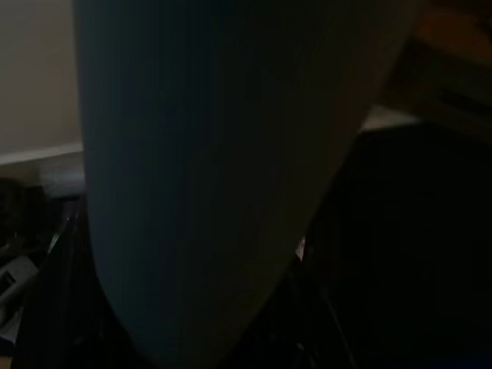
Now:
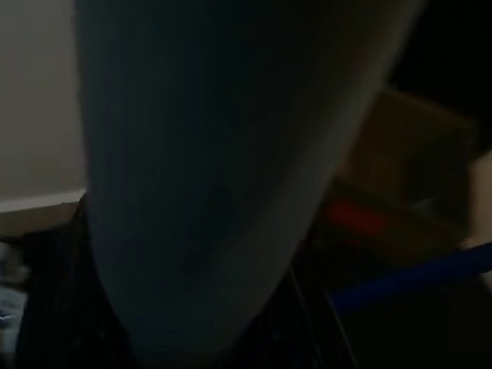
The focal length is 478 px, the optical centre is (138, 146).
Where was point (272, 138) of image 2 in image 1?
on the gripper
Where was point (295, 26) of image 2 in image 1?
on the gripper
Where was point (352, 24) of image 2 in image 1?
on the gripper
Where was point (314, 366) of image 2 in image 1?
on the gripper
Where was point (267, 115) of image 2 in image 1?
on the gripper
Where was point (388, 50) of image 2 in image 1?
on the gripper
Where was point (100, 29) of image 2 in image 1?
on the gripper
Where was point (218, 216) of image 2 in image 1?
on the gripper
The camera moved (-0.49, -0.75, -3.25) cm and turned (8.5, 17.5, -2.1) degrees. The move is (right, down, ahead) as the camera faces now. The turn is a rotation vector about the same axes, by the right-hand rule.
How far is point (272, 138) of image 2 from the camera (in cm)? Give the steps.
Same point in image 1: it moves with the camera, so can't triangulate
Depth: about 5.1 cm
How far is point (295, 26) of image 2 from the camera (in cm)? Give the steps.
Same point in image 1: it moves with the camera, so can't triangulate
Depth: about 4.4 cm
